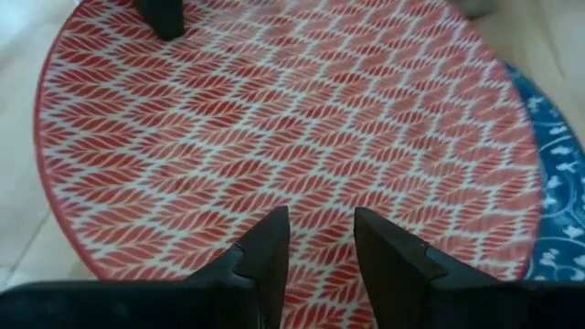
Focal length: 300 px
measured depth of the red patterned plate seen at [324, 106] (centimeters): 13.9
finger alignment to the red patterned plate (centimeters; count right and down as positive): [0.3, -3.5]
